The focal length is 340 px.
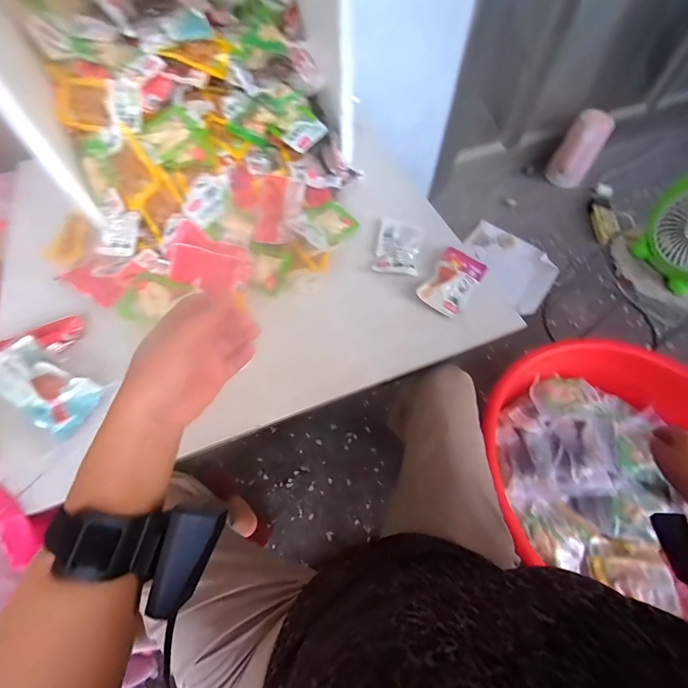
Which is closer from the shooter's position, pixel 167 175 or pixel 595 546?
pixel 167 175

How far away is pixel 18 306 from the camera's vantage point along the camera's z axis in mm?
592

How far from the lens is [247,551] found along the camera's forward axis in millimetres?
484

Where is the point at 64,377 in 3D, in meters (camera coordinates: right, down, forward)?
(-0.397, 0.048, 0.490)

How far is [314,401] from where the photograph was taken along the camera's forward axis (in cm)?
50.0

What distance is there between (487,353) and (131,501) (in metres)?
1.014

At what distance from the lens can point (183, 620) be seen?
39.0 centimetres

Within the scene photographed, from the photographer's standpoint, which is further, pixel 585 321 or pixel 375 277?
pixel 585 321

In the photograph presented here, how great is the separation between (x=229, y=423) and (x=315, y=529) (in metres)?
0.492

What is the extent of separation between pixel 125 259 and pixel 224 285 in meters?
0.184

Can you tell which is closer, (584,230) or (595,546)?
(595,546)

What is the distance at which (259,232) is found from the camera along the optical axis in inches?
24.48

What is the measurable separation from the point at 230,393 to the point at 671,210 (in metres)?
1.044

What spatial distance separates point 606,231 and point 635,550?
1.121 meters

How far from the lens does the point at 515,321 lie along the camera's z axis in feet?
1.840

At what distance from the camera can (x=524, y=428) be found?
0.830 meters

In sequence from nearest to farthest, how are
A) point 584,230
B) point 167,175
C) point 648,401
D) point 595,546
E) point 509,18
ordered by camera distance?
point 167,175, point 595,546, point 648,401, point 509,18, point 584,230

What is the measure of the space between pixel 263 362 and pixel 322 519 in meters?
0.513

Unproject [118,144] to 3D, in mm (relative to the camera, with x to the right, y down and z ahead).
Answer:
(-385, -342, 587)

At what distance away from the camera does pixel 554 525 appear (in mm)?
741

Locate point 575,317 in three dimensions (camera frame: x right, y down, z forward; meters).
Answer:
(0.763, -0.087, 1.122)

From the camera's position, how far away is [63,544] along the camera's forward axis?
0.203 meters

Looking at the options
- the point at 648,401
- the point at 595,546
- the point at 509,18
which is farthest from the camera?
the point at 509,18
